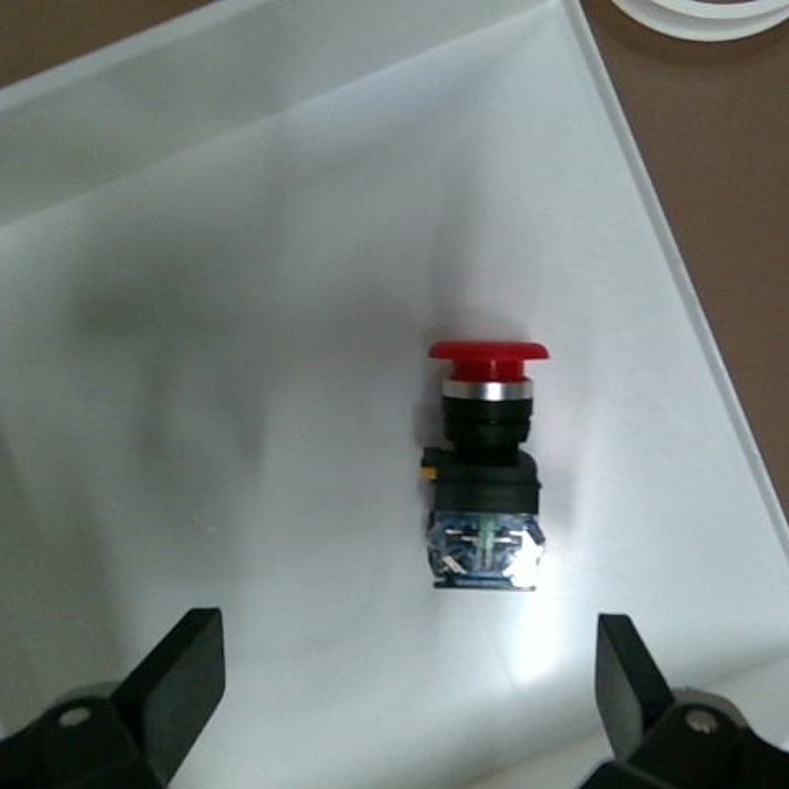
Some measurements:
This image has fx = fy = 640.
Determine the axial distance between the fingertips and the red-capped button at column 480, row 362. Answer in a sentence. Depth-wise, along the approach, the red-capped button at column 480, row 362 lies in front of the fingers by 0.043 m.
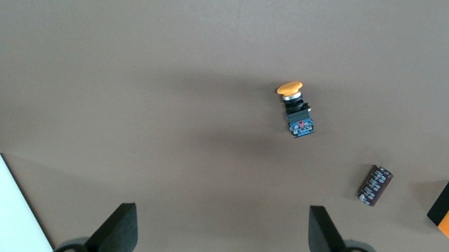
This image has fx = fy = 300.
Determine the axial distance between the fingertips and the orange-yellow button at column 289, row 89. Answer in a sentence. Depth-wise, along the approach, the orange-yellow button at column 289, row 89 lies in front of the fingers by 0.275 m.
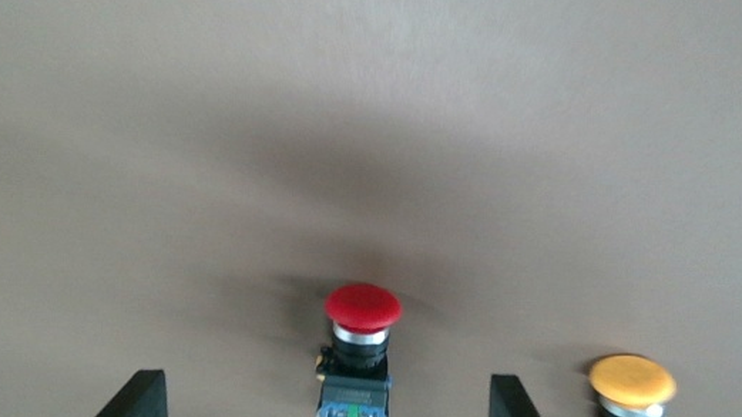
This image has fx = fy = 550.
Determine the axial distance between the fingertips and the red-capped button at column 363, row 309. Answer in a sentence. Depth-wise, along the approach, the red-capped button at column 363, row 309 lies in front of the fingers by 0.110 m.
